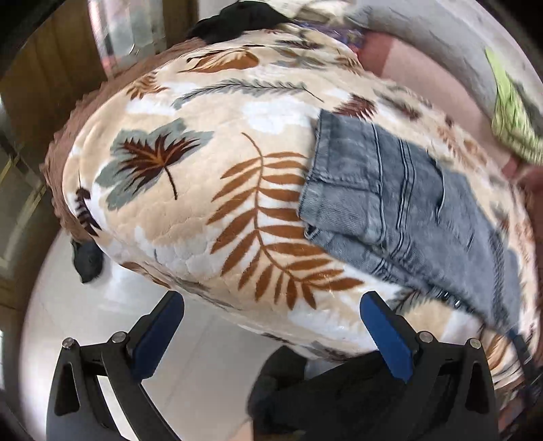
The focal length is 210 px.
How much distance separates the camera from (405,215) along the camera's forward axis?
0.15 meters

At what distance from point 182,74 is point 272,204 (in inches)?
13.22

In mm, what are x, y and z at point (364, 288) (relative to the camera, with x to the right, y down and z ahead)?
(88, 52, 178)

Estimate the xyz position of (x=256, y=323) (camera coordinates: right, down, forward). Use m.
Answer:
(-0.017, 0.108, 0.232)

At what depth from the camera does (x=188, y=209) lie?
0.614ft

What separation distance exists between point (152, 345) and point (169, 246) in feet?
0.43

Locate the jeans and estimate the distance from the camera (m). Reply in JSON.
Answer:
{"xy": [391, 209], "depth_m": 0.154}

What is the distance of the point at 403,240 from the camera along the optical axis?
14.4 centimetres

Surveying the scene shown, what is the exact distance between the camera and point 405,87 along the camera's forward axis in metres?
0.45

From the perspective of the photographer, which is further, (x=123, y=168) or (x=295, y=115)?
(x=295, y=115)

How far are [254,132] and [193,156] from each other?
3.03 inches

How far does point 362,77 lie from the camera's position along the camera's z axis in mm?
395

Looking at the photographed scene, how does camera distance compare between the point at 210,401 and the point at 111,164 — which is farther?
the point at 210,401

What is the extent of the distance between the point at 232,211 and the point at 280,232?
4.7 centimetres

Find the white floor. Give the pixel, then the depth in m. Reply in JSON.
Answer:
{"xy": [101, 304], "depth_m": 0.726}

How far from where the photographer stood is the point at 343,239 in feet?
0.54

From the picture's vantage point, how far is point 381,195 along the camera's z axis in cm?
15.9

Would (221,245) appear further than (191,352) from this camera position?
No

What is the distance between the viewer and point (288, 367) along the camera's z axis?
41.0cm
